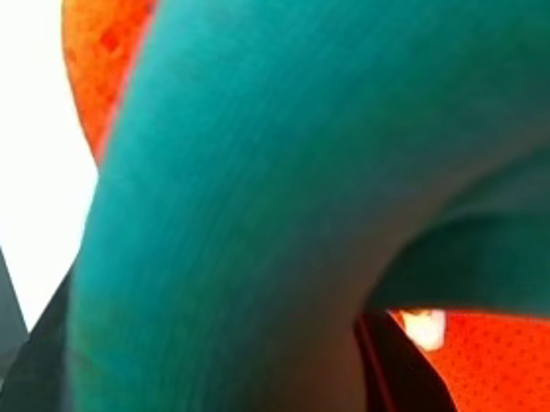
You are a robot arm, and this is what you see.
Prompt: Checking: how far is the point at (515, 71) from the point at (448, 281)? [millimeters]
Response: 22 millimeters.

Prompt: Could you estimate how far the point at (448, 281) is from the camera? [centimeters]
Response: 6.8 centimeters.

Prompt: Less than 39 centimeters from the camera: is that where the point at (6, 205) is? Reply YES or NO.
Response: YES.

